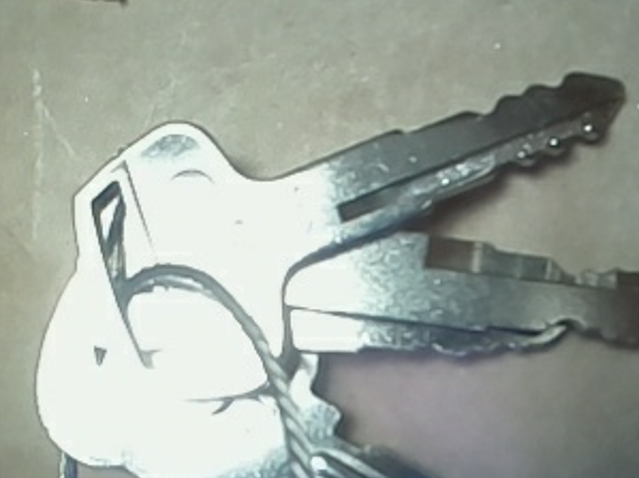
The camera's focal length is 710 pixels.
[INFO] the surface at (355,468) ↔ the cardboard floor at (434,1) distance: 5.0 cm
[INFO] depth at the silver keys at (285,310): 7.3 cm
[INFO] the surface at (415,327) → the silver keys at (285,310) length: 1.3 cm
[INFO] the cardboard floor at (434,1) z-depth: 8.0 cm
